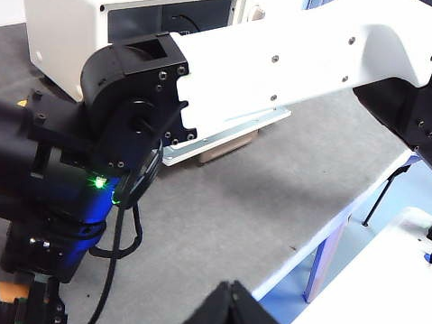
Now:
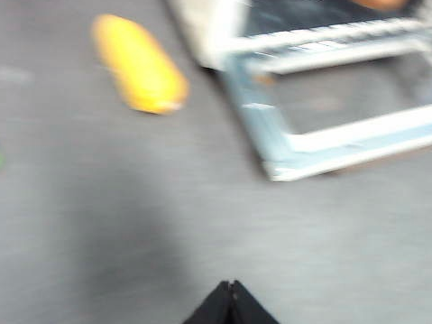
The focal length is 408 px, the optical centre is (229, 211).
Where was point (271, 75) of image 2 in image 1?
hidden
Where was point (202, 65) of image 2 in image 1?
hidden
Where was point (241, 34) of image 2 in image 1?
hidden
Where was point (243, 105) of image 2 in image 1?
hidden
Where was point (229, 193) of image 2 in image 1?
hidden
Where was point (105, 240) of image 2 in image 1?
hidden
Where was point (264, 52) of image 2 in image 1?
hidden
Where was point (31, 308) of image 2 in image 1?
hidden
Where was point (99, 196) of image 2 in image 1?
hidden
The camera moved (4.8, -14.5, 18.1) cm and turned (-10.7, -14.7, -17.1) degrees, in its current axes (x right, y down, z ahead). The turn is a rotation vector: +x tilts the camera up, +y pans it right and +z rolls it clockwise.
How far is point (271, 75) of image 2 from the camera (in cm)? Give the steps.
Same point in image 1: hidden, so can't triangulate
Estimated depth: about 48.7 cm
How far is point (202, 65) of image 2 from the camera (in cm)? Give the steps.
Same point in image 1: hidden, so can't triangulate
Estimated depth: about 46.5 cm
